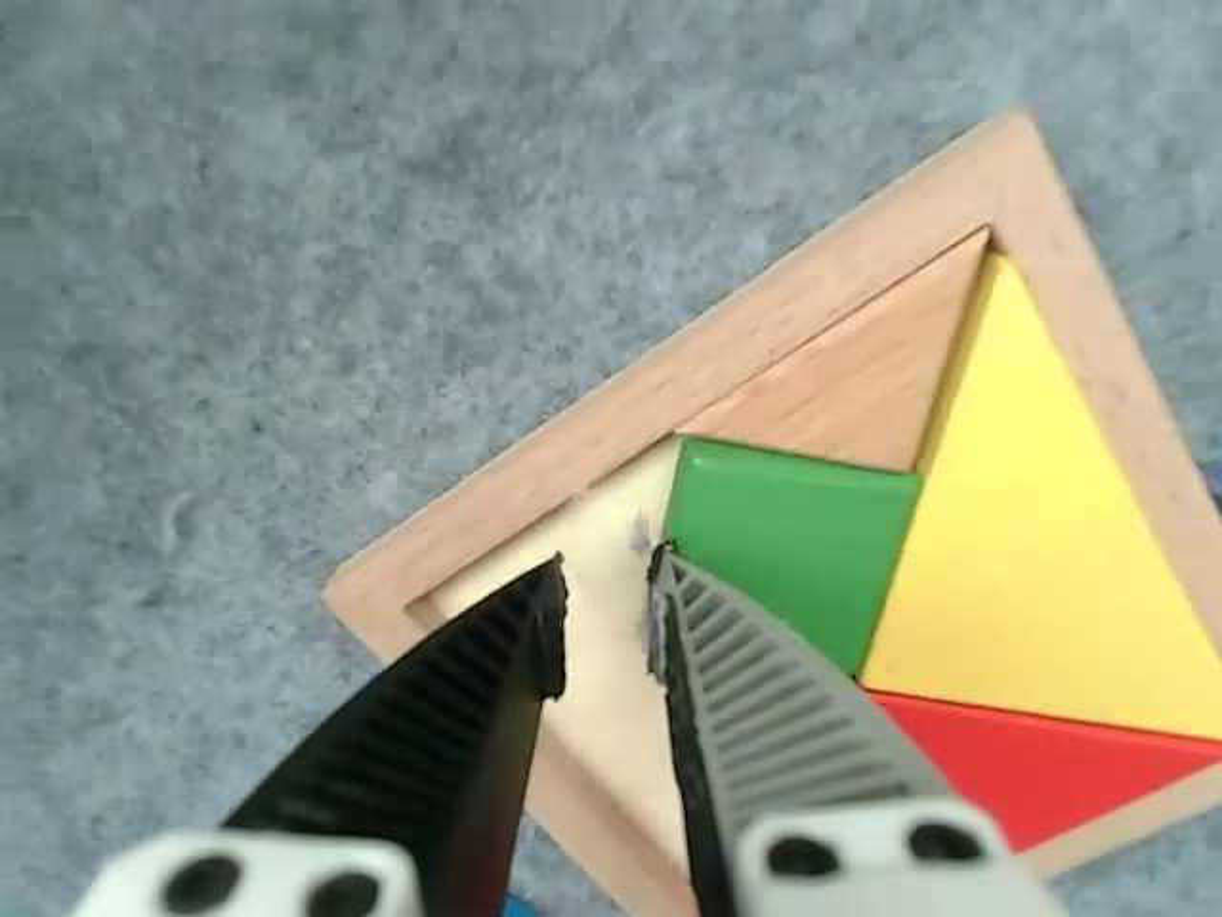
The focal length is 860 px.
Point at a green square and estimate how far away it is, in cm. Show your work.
Pixel: (793, 554)
Edge pixels: (665, 525), (891, 575)
Apparent size = sqrt((891 - 665)^2 + (575 - 525)^2) = 231 px
Actual size: about 3.4 cm
Depth = focal length * actual size / apparent size = 860 * 3.4 / 231 = 12.7 cm
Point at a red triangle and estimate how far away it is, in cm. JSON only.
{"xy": [1041, 767], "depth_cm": 14.1}
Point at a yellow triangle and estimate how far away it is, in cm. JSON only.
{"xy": [1032, 537], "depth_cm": 12.7}
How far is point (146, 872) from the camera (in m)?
0.071
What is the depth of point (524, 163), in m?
0.118
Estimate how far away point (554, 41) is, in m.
0.111
